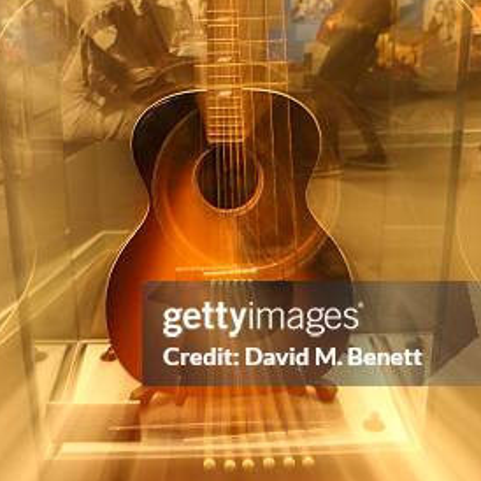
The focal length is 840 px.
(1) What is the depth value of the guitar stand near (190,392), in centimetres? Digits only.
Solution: 147.1
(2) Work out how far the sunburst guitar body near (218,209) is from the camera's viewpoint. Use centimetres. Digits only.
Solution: 143.2
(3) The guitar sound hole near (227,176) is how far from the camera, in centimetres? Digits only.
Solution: 141.6
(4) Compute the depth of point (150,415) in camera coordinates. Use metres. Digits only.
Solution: 1.518
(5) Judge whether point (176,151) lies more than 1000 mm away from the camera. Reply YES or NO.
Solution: YES.
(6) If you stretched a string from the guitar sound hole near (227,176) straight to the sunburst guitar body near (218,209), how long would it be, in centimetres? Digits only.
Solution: 6.1
